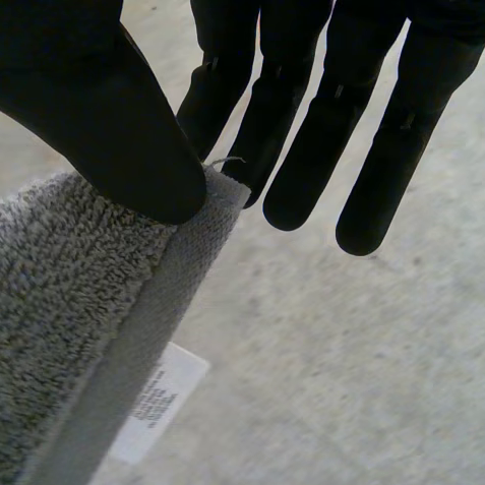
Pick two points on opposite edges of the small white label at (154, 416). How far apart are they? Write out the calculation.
Physical size: about 19.3 cm
Opposite edges: (128, 463), (190, 353)
Size in the image = sqrt((190 - 128)^2 + (463 - 353)^2) = 126 px
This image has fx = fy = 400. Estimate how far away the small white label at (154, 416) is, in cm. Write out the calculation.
Depth = focal length * physical size / size in the image = 400 * 19.3 / 126 = 61.3 cm
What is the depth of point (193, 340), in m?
0.630
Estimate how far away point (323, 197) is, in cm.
63.3
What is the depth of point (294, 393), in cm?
59.1
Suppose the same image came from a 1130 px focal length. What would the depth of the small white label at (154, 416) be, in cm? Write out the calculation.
Depth = focal length * physical size / size in the image = 1130 * 19.3 / 126 = 173.1 cm
